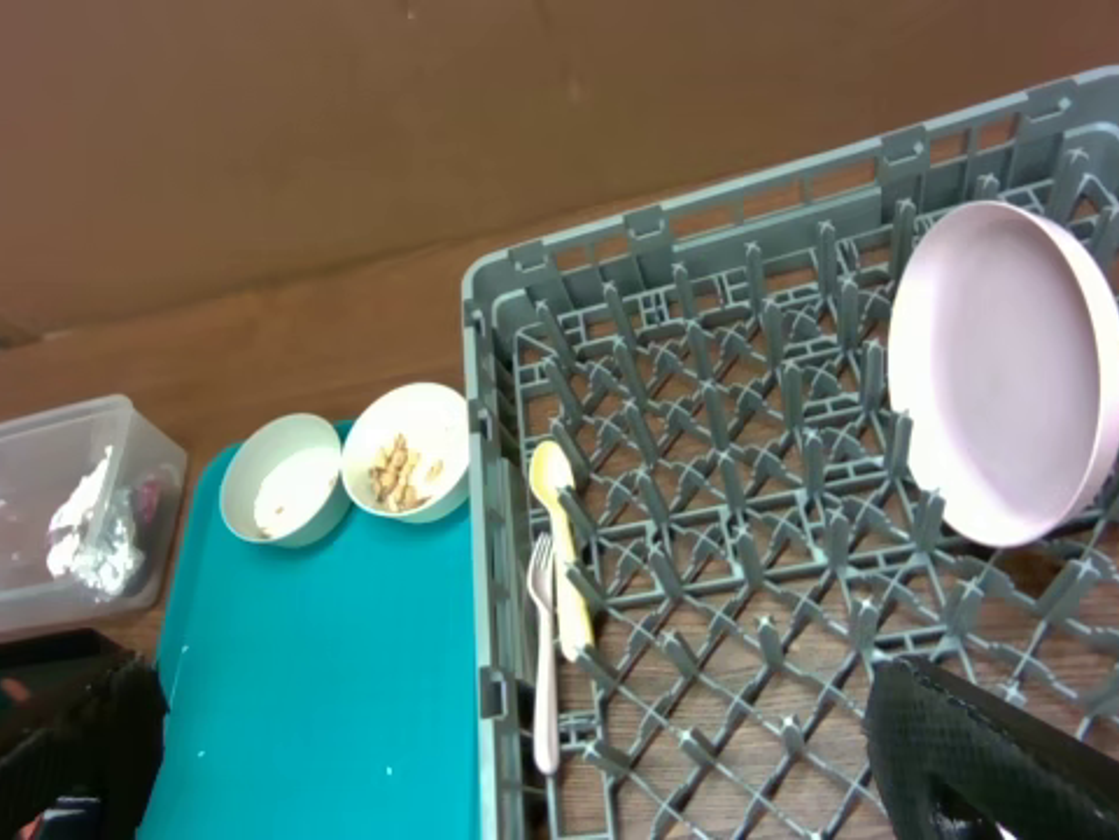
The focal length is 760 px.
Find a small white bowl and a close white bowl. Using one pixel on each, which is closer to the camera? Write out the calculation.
Small white bowl: pixel (283, 463), depth ≈ 69.2 cm
Close white bowl: pixel (1010, 365), depth ≈ 40.5 cm
Compare the depths: 40.5 < 69.2
Answer: close white bowl
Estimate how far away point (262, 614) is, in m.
0.633
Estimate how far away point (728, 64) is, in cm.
60.7
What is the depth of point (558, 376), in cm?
60.1
